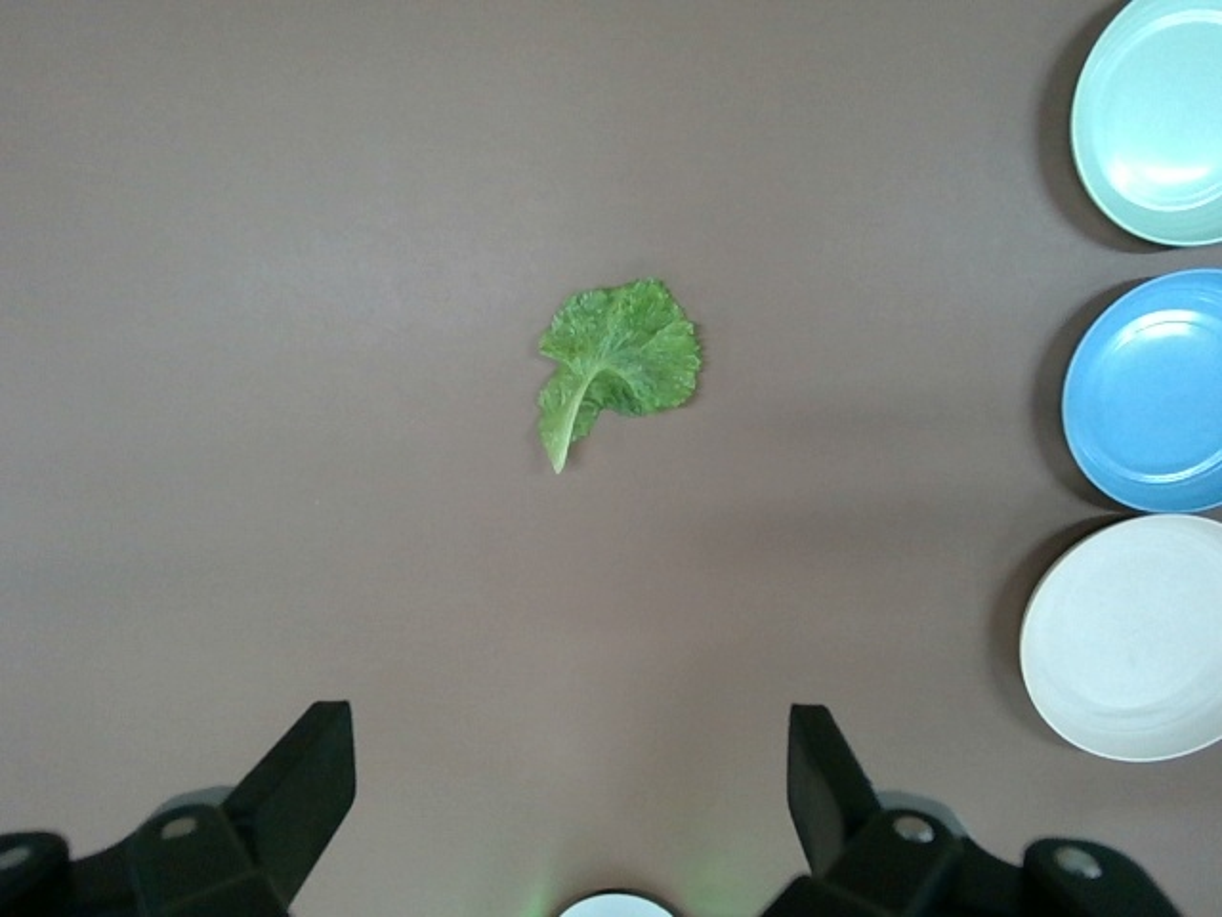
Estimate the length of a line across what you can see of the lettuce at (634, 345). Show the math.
Physical span ≈ 14.0 cm
Edges: (540, 398), (687, 317)
Apparent span = √((687 − 540)² + (398 − 317)²) = 168 px
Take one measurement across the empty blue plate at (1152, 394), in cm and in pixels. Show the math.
Physical span ≈ 18.7 cm
Edges: (1140, 285), (1140, 511)
Apparent span = 511 − 285 = 226 px
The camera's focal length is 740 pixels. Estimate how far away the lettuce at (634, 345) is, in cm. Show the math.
Depth = focal length × physical span / apparent span = 740 × 14.0 / 168 = 61.7 cm
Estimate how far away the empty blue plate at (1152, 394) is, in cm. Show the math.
Depth = focal length × physical span / apparent span = 740 × 18.7 / 226 = 61.2 cm
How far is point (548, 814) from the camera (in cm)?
70.3
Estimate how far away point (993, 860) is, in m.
0.106
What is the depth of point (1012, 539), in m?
0.644
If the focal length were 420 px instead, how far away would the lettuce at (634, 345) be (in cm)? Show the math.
Depth = focal length × physical span / apparent span = 420 × 14.0 / 168 = 35.0 cm
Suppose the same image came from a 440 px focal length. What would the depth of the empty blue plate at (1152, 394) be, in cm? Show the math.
Depth = focal length × physical span / apparent span = 440 × 18.7 / 226 = 36.4 cm
